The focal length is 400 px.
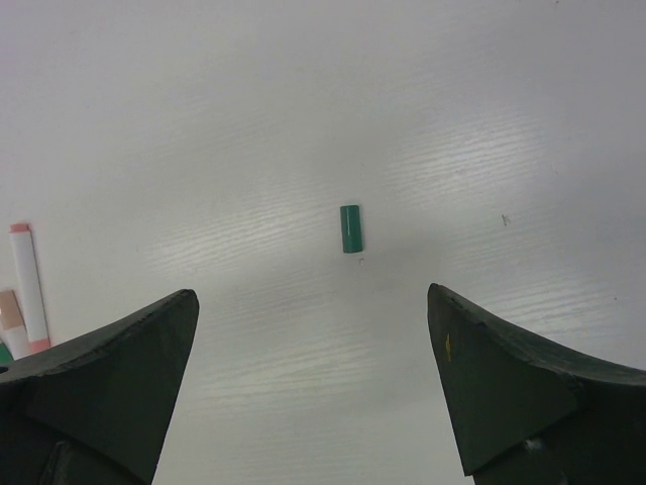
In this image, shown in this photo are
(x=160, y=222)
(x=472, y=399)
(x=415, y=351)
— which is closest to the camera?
(x=472, y=399)

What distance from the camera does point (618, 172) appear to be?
232mm

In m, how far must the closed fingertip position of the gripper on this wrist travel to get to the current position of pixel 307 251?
0.122

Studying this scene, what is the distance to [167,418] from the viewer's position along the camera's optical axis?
0.399 ft

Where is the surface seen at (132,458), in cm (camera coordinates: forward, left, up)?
(10.0, 4.9, -5.4)

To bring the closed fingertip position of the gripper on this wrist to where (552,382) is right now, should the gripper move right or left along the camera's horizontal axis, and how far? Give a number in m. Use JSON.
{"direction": "right", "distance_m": 0.044}

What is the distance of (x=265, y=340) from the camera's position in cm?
28.1

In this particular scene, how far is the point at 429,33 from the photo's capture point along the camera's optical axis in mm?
244

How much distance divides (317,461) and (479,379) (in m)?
0.222

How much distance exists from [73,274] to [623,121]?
0.388 meters

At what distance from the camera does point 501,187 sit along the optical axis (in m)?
0.244

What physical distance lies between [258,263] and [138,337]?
17.4 cm

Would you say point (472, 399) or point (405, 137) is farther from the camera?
point (405, 137)

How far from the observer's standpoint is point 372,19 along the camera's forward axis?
25.0cm

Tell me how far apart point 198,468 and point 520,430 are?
0.290m

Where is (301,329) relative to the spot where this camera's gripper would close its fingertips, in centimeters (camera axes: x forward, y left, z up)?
(12.6, 1.1, -3.9)

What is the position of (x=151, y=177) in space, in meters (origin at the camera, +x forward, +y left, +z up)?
(0.286, 0.125, 0.049)

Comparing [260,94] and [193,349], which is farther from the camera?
[193,349]

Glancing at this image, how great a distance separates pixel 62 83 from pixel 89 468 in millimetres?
308

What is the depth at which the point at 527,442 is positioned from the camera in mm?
77

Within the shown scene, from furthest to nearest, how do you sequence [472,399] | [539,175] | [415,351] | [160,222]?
[160,222] → [415,351] → [539,175] → [472,399]

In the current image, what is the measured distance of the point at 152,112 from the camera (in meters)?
0.282

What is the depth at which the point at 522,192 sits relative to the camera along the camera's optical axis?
24.2 centimetres

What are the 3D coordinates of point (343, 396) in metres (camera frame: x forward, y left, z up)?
(0.273, -0.013, -0.104)

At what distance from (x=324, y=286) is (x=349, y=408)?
0.086 m

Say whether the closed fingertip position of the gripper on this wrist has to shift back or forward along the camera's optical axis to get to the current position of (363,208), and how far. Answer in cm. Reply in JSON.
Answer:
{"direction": "forward", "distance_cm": 11.1}

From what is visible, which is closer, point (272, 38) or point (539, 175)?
point (539, 175)
